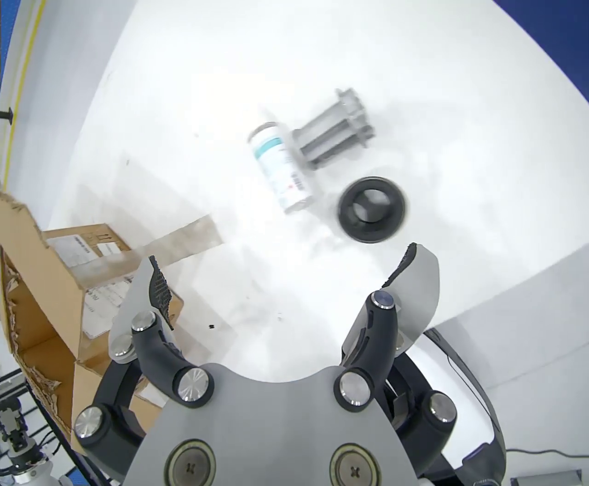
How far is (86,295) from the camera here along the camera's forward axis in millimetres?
291

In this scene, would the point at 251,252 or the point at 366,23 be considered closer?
the point at 366,23

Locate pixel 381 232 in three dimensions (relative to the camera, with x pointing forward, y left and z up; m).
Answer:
(0.216, -0.101, 0.004)

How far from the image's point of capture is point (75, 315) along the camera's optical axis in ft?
0.691

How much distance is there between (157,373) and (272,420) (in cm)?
3.8

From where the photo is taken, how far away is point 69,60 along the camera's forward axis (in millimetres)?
1442

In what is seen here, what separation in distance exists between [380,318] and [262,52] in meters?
0.309

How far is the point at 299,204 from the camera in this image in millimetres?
227

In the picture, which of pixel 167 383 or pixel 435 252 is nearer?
pixel 167 383

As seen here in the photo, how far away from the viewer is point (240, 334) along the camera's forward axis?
1.128ft

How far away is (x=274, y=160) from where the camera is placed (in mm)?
228

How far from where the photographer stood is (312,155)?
0.683ft

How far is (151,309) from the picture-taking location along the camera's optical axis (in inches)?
3.52

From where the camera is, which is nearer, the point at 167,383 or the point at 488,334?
the point at 167,383

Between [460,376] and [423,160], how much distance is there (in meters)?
0.659

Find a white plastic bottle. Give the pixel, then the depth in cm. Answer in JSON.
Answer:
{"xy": [280, 173], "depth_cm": 22.7}

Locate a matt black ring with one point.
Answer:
(372, 210)

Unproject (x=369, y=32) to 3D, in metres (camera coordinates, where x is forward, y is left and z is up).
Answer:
(0.204, -0.092, 0.204)

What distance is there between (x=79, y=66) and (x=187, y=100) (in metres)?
1.927
